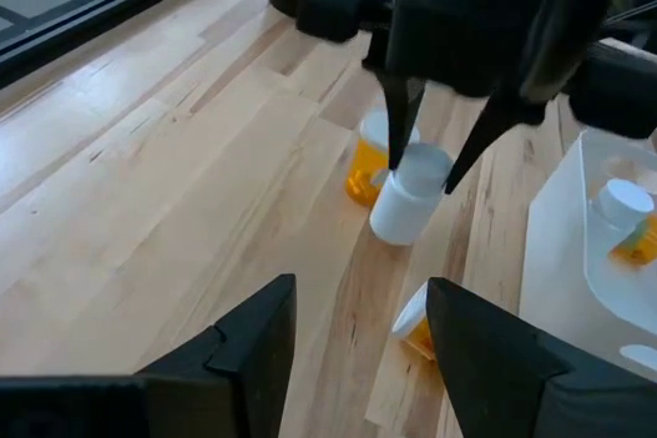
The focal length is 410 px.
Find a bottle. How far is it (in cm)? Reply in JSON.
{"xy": [412, 192], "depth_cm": 26.5}
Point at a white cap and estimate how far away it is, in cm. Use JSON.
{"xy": [625, 201], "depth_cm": 30.1}
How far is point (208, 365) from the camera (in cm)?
6.1
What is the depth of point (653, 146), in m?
0.521
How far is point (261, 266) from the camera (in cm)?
28.1
